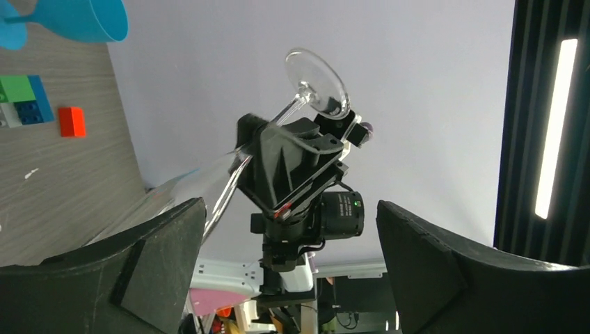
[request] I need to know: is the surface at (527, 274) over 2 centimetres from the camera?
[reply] Yes.
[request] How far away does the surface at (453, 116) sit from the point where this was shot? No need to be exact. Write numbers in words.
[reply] Seventy-three centimetres.
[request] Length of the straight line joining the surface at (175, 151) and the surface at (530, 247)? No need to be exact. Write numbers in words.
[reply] Two hundred fifty centimetres.
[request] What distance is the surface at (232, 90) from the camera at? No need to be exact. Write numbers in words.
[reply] Seventy-three centimetres.
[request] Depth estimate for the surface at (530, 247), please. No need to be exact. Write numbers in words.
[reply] Two hundred fourteen centimetres.
